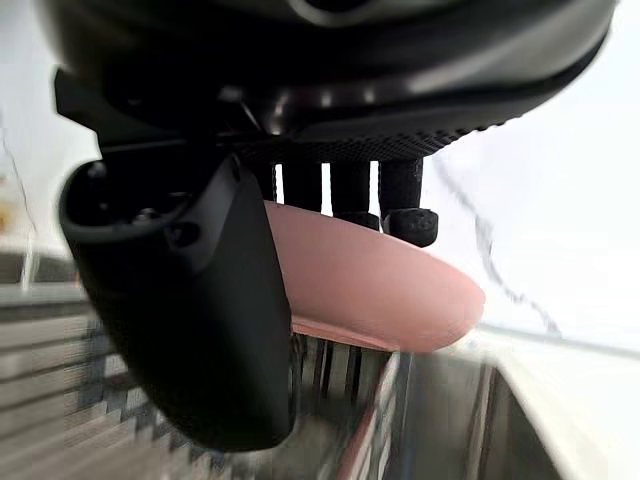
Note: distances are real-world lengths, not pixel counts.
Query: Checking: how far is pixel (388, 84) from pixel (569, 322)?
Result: 413 mm
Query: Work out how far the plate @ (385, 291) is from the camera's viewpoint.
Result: 88 mm
